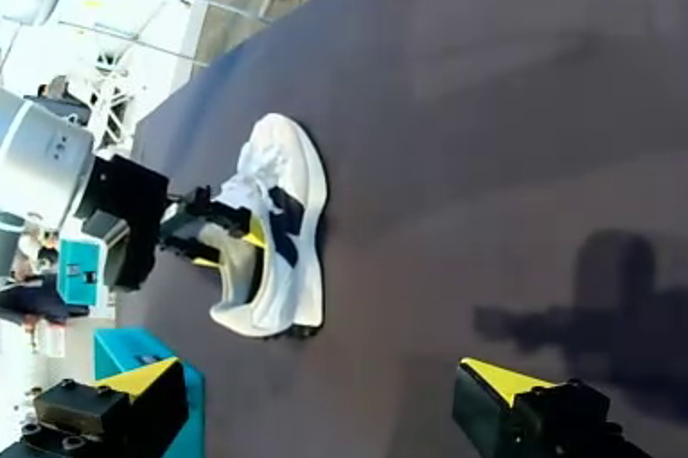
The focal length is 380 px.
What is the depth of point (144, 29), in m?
3.64
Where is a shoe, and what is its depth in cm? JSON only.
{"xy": [279, 185], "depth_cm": 44.8}
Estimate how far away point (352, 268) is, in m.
0.42
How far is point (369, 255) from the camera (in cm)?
41.0
